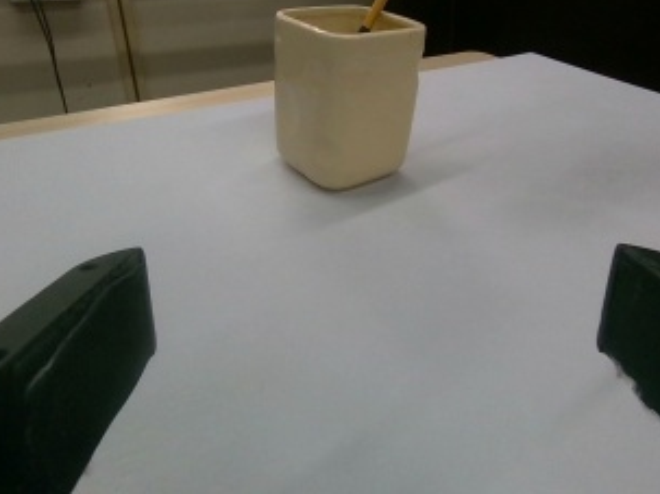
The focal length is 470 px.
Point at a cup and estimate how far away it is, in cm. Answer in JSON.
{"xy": [347, 92], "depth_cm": 29.4}
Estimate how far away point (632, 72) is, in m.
1.008
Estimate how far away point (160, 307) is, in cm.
24.4
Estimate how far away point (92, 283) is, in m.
0.070
